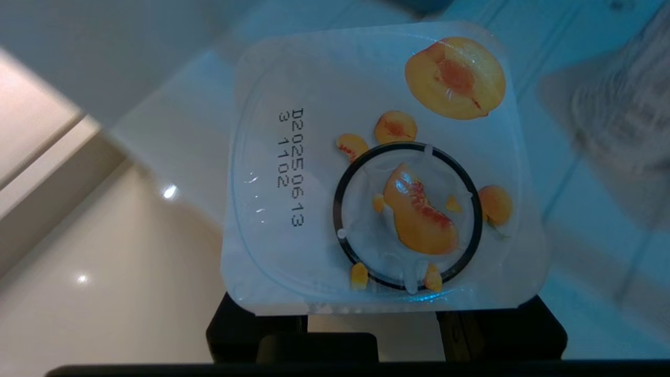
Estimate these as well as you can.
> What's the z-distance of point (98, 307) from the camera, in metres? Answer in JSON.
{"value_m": 0.183}
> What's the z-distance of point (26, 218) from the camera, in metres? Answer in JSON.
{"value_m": 0.190}
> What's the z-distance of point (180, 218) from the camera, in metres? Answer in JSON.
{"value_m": 0.196}
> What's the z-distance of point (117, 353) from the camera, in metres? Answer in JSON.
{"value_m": 0.173}
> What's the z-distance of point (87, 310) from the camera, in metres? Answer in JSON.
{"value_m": 0.184}
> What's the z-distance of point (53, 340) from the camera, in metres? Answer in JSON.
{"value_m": 0.180}
